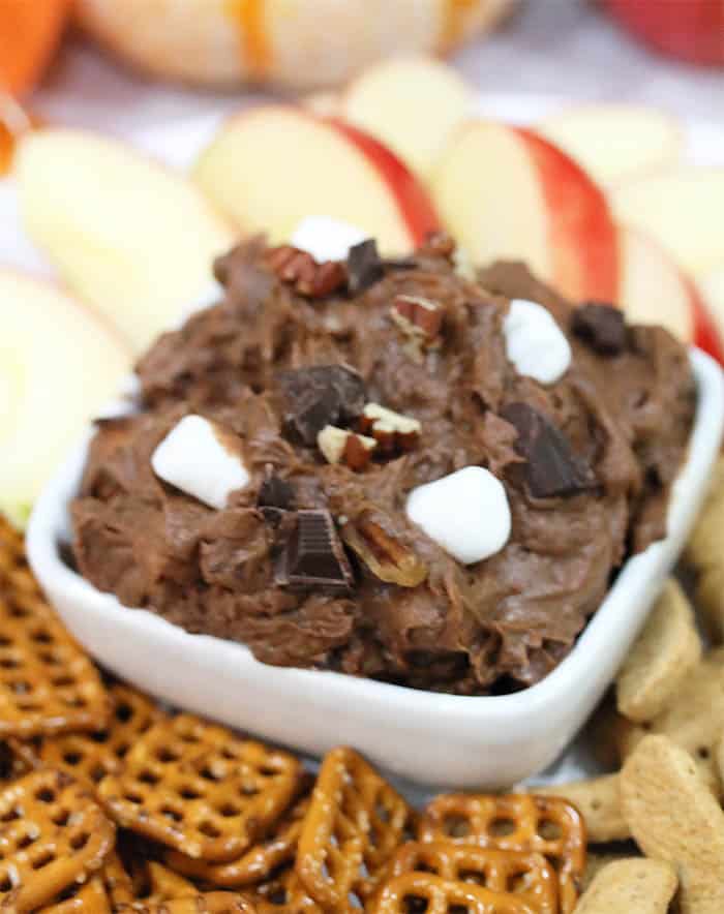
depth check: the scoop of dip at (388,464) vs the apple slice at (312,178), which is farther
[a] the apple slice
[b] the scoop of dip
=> a
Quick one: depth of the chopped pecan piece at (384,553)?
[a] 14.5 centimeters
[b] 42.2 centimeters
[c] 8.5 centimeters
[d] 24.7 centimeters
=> d
